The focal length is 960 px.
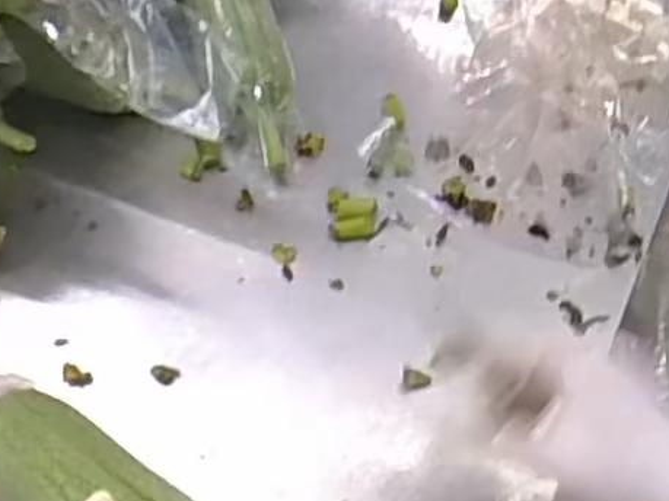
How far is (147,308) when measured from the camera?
632 mm

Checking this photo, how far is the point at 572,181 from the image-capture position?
64.8cm

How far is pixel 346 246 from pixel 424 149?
0.095 metres

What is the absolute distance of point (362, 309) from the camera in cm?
61.4

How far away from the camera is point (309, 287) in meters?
0.626

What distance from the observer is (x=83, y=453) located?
0.438 metres

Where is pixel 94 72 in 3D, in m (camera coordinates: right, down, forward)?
(-0.145, -0.106, 0.606)

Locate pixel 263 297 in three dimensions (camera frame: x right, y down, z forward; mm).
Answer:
(-46, 33, 627)

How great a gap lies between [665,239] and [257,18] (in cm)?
40.7

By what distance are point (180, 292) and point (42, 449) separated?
20.4 centimetres

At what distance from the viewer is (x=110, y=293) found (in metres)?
0.643

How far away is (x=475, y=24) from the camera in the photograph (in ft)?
2.390

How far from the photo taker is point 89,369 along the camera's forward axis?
1.980 ft

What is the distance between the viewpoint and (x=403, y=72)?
71.5 centimetres

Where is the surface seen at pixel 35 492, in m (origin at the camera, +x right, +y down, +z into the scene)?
(-0.135, 0.111, 0.430)

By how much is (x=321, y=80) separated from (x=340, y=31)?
4.9 centimetres
